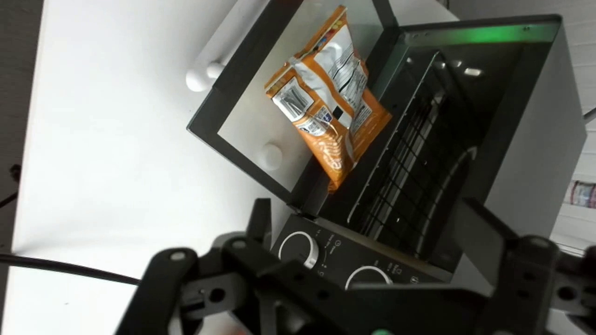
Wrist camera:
1. With the gripper fingers opening to 5 cm, is the barcode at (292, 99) too wide to fit between them?
(1) Yes
(2) No
(2)
2. In the picture, does the path from the knob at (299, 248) to the packet go down or up?
(1) up
(2) down
(1)
3. In the frame, which way do you look from the barcode to find the knob: down or up?
(1) down
(2) up
(1)
